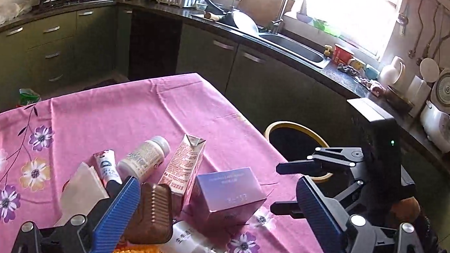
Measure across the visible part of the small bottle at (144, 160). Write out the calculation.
Physical span: about 4.2 cm
Edge pixels: (136, 149), (153, 171)
Span in the image = sqrt((153 - 136)^2 + (171 - 149)^2) = 28 px
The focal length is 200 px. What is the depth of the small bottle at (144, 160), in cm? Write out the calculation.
Depth = focal length * physical span / span in the image = 200 * 4.2 / 28 = 30.0 cm
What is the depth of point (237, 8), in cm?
137.6
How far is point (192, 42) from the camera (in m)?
1.11
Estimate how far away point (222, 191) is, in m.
0.23
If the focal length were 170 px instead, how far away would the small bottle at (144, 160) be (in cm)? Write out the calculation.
Depth = focal length * physical span / span in the image = 170 * 4.2 / 28 = 25.5 cm
